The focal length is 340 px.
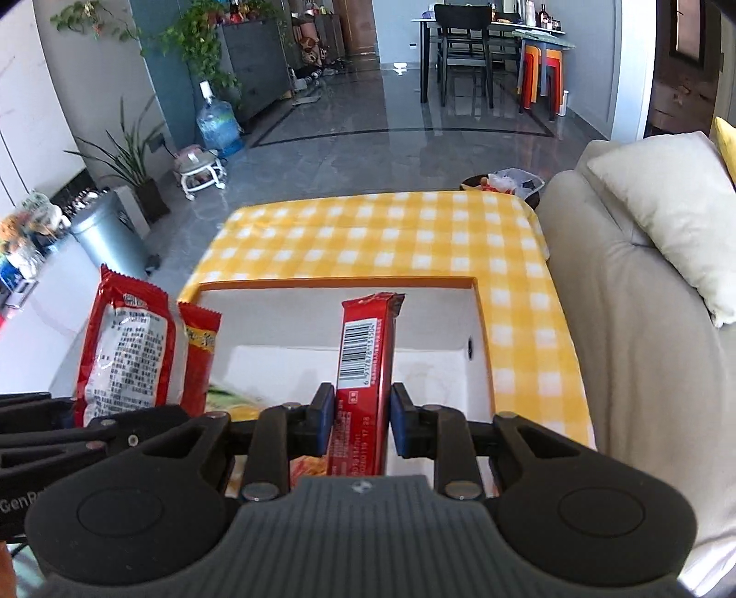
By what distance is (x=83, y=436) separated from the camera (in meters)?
0.082

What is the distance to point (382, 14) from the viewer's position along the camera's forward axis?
3135mm

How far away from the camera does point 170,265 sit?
1.311 m

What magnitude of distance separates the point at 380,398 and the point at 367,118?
2564 millimetres

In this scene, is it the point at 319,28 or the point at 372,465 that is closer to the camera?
the point at 372,465

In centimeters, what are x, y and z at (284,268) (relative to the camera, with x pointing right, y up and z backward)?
(-12.3, 6.5, -52.6)

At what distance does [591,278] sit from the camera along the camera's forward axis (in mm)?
528

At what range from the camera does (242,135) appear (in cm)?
230.4

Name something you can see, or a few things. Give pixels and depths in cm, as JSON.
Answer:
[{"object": "red snack bar", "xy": [365, 349], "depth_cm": 14.2}]

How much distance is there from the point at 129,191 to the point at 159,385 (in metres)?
1.741

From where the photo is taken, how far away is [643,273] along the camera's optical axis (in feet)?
1.428

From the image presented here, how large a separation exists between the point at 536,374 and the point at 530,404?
3.9 cm

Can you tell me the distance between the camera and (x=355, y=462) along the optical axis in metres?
0.119

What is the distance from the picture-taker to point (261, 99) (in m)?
2.513

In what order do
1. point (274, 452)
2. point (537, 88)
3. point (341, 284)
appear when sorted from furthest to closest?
point (537, 88), point (341, 284), point (274, 452)

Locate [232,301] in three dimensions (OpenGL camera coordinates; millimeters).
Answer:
(-145, 10, -362)

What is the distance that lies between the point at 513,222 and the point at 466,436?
1.778ft

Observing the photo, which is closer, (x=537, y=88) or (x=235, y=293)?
(x=235, y=293)
